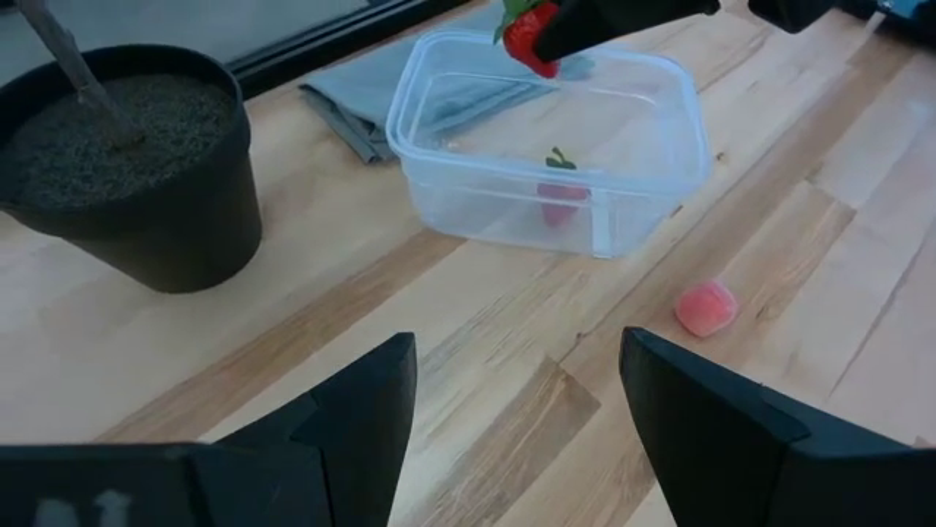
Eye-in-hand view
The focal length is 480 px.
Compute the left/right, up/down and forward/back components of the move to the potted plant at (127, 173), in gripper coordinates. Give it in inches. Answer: left 7.0; up 0.8; forward 5.2
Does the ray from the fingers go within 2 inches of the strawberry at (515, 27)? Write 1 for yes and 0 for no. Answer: 0
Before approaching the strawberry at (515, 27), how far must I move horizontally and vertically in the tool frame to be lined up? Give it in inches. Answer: right 0.4; up 3.5
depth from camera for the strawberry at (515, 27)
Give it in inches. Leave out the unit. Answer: 9.1
